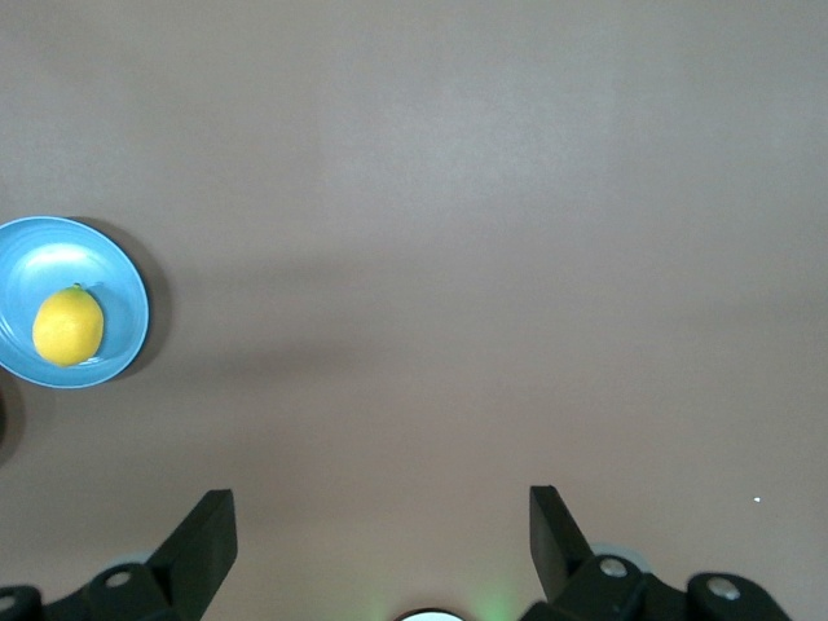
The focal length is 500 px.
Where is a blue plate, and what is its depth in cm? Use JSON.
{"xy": [47, 252], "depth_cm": 55.9}
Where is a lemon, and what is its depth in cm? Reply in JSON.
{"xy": [67, 330], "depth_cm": 52.6}
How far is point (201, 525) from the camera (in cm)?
12.5
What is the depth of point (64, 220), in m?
0.540
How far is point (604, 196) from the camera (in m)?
0.587
